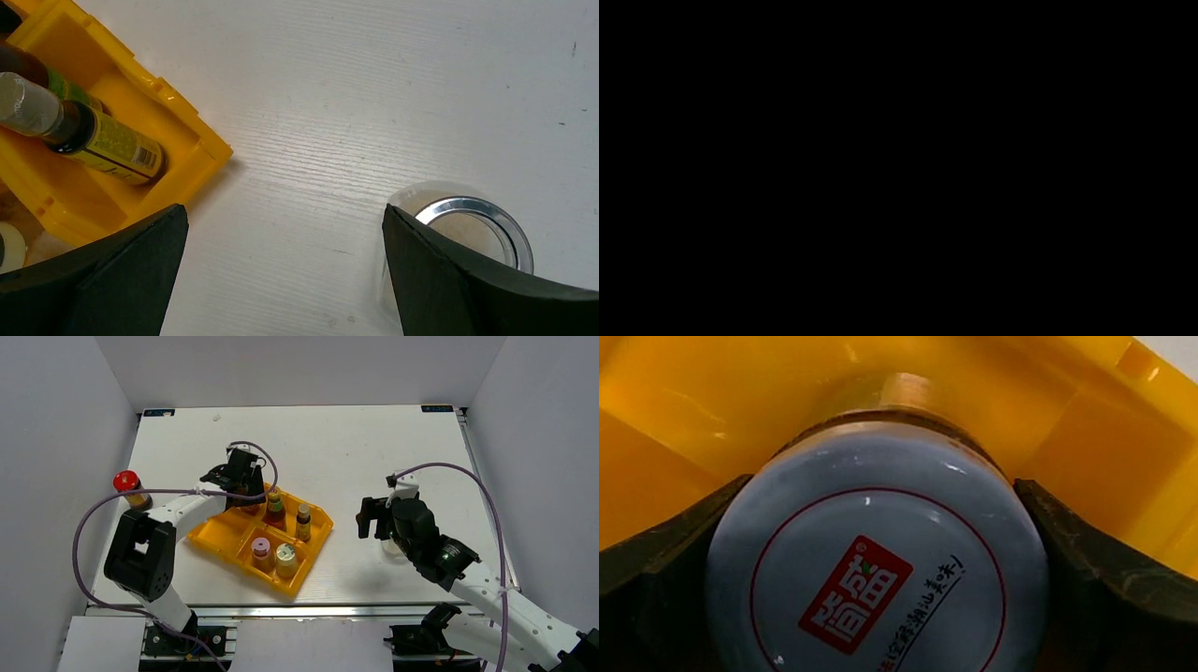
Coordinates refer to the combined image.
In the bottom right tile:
The silver-capped bottle located at (878, 605) has a depth from the camera of 97 millimeters.
